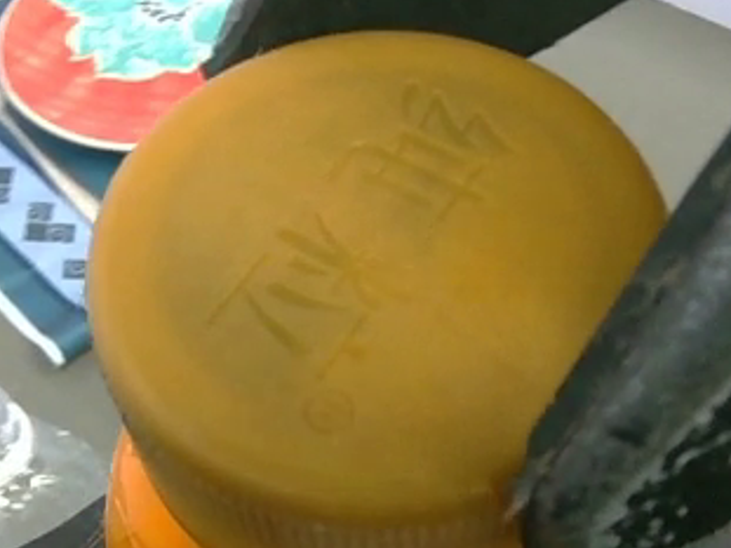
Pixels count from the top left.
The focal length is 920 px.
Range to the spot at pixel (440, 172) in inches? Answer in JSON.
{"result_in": 2.4}

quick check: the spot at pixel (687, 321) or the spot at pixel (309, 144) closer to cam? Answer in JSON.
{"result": "spot at pixel (687, 321)"}

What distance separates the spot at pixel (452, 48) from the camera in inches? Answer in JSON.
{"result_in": 2.7}

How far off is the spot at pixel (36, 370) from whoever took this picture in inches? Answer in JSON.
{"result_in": 21.1}

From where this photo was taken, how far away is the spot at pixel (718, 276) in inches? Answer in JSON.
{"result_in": 1.5}

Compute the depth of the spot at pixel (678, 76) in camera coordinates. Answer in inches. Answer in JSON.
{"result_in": 27.9}

